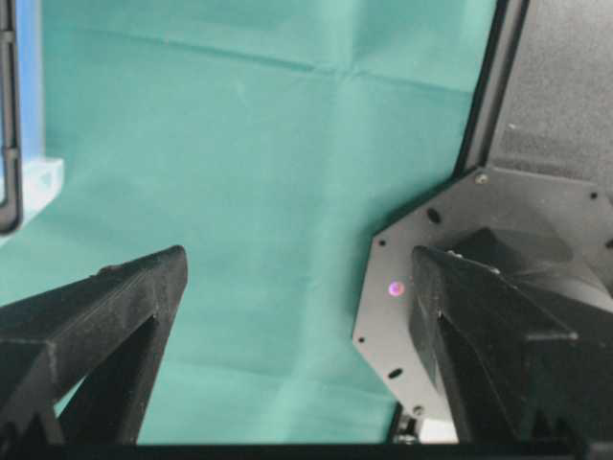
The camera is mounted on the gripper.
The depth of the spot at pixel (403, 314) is 45.1 centimeters.
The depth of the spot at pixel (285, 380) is 49.4 centimeters.
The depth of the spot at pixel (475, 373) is 12.6 centimeters.
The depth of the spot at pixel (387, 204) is 43.7 centimeters.
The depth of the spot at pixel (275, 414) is 50.6 centimeters.
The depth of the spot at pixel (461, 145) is 42.3 centimeters.
